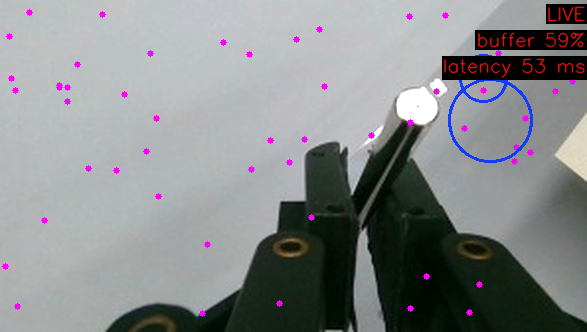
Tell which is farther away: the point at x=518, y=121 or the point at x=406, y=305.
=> the point at x=518, y=121
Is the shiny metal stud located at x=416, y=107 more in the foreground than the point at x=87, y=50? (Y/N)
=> Y
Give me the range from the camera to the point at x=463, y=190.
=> approx. 0.186 meters
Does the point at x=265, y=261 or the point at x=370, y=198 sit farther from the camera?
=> the point at x=370, y=198
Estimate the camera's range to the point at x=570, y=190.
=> approx. 0.183 meters
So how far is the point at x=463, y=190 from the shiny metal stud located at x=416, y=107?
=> approx. 0.125 meters
